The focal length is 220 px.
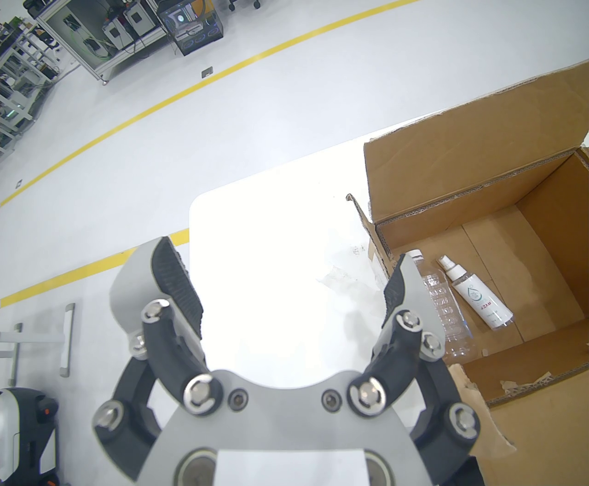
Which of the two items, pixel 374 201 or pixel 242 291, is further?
pixel 242 291

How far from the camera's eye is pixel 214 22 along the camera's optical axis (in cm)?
201.1

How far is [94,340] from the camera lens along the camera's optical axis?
1310mm

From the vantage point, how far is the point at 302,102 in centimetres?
148.6

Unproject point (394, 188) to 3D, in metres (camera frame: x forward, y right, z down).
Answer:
(0.261, 0.130, -0.069)

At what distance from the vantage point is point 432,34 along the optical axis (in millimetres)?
1404

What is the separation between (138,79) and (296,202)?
2.982m

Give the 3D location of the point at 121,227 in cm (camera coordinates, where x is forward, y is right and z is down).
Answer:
(156.9, -120.4, -13.1)

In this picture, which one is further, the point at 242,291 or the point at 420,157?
the point at 242,291

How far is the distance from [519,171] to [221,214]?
57.2 cm

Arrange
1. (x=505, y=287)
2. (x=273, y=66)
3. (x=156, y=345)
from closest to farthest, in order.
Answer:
(x=156, y=345), (x=505, y=287), (x=273, y=66)

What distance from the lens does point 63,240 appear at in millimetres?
1732

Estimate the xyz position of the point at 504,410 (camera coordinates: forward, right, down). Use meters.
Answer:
(0.196, 0.220, 0.166)

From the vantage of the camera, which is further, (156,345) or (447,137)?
(447,137)

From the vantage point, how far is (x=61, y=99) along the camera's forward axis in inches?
112.25

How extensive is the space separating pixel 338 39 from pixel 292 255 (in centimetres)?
201.1

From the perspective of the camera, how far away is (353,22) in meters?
1.643

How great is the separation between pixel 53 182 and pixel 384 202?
3176 mm

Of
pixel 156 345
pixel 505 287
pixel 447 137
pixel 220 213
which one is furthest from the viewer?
pixel 220 213

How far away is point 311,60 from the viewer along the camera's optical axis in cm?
160.9

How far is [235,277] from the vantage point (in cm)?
51.2

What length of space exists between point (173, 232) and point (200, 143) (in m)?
0.720

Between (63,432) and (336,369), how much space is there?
6.122ft
